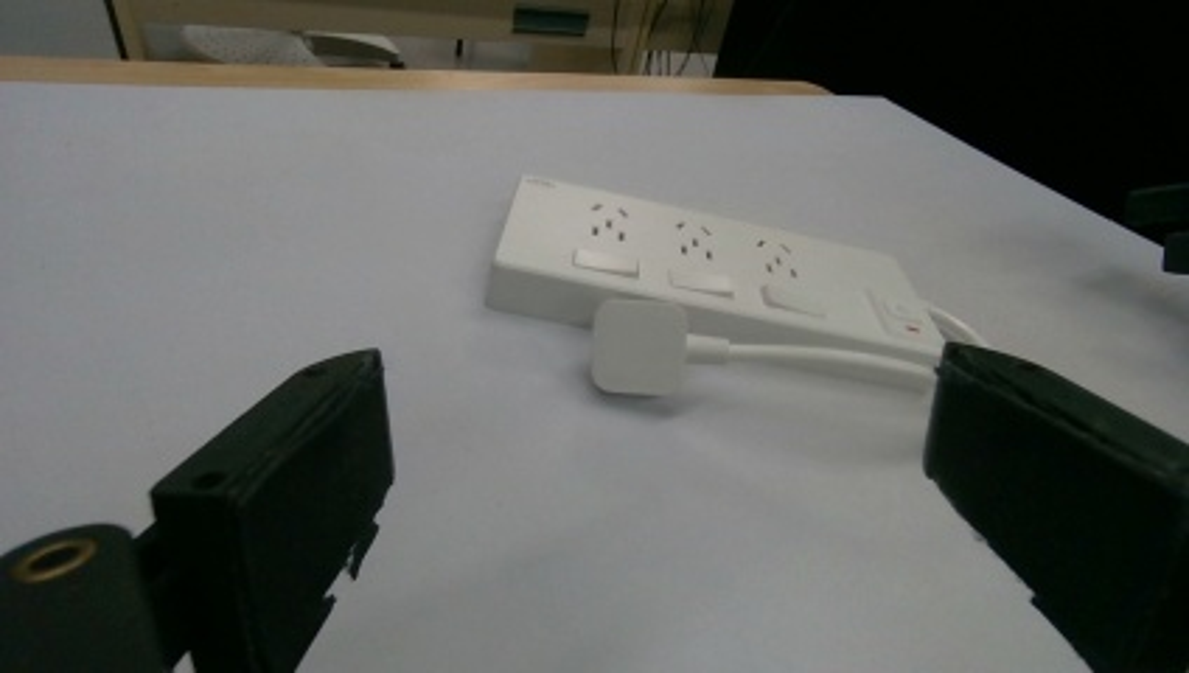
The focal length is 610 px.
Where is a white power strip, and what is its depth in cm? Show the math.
Pixel: (769, 287)
Endpoints: (503, 240), (932, 326)
Size in pixels = √((932 - 503)² + (326 - 240)²) = 438 px
Actual size ≈ 20.6 cm
Depth = focal length · actual size / size in pixels = 610 · 20.6 / 438 = 28.7 cm
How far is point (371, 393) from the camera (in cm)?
8.4
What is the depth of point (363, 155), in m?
0.35
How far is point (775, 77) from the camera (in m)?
1.47
